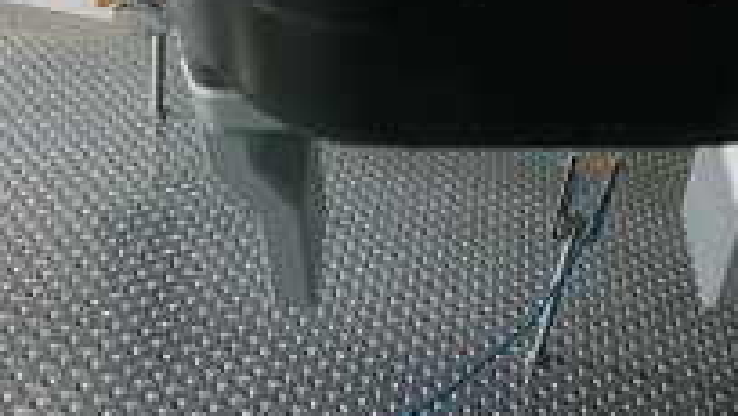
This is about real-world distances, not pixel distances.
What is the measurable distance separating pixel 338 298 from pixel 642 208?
12.62 inches

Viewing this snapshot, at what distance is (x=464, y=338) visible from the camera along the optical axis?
0.78 m

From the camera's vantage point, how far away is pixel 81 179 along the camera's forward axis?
879 millimetres

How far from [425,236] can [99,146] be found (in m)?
0.28

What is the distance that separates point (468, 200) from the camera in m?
0.93

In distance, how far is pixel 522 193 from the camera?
956mm

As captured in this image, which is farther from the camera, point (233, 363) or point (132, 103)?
point (132, 103)

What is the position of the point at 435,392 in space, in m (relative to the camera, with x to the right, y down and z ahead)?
(0.045, 0.123, 0.727)

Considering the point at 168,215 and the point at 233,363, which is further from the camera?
the point at 168,215

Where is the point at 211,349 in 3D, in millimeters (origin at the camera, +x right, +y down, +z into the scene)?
(-104, 94, 735)

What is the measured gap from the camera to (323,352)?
745mm

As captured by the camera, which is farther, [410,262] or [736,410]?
[410,262]

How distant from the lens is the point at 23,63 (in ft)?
3.35

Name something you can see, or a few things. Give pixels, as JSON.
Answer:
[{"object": "clip post", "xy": [558, 269]}]

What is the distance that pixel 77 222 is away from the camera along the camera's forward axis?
829mm

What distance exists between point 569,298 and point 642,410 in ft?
0.41

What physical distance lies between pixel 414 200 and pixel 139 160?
0.23 meters

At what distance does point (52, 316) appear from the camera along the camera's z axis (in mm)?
738
